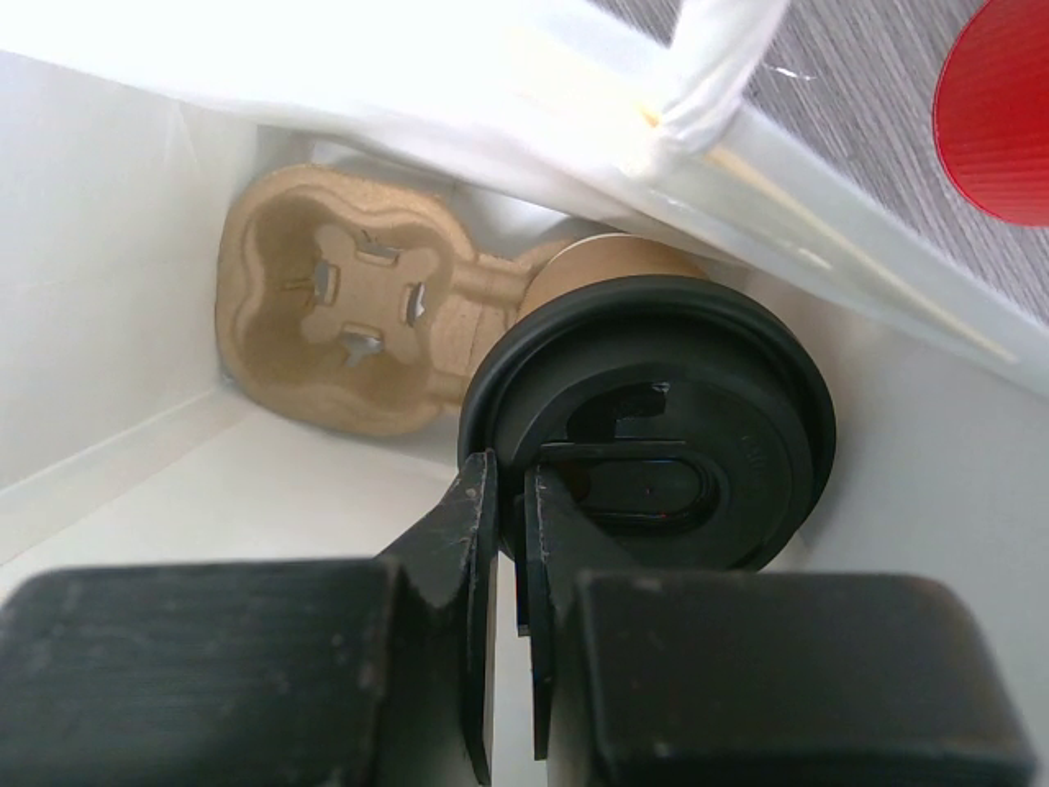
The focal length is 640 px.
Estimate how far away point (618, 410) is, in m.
0.14
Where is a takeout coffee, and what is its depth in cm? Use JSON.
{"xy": [689, 394], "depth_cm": 13.4}
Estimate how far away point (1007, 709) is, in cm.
3.0
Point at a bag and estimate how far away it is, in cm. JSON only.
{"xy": [131, 213], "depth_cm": 20.9}
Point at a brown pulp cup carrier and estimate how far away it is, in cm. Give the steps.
Location: (336, 304)
Opposite edges: (341, 432), (409, 189)
Size in the image = √((409 - 341)² + (432 - 189)²) = 252 px
Physical size ≈ 11.0 cm
Depth = focal length · physical size / size in the image = 640 · 11.0 / 252 = 27.9 cm
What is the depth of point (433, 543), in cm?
9.0
